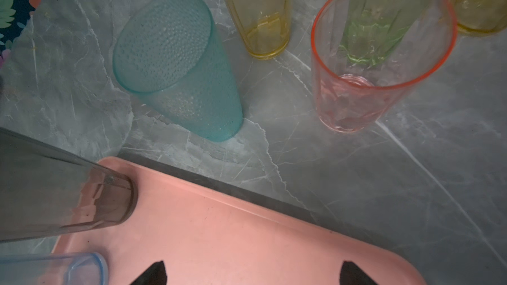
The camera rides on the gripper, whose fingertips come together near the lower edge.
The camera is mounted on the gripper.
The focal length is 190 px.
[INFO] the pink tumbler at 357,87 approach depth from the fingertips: 6.2 centimeters
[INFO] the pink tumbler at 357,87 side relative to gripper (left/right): Right
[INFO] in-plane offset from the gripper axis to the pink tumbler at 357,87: 6.7 centimeters right, then 7.4 centimeters up
